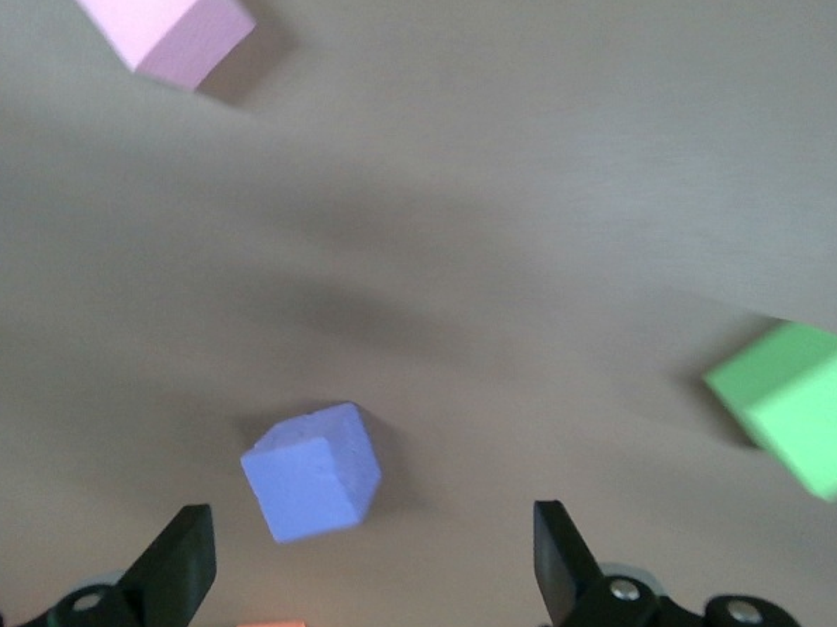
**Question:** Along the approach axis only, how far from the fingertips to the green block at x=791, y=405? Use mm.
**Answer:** Around 106 millimeters

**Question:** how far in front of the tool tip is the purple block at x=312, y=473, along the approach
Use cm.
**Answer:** Around 15.1 centimeters

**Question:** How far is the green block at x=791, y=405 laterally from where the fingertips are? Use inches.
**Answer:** Right by 8.0 inches

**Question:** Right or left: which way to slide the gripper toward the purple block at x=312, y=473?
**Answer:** Left

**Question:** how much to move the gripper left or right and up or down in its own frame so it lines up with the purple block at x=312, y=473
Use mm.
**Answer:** Left by 46 millimeters / down by 53 millimeters

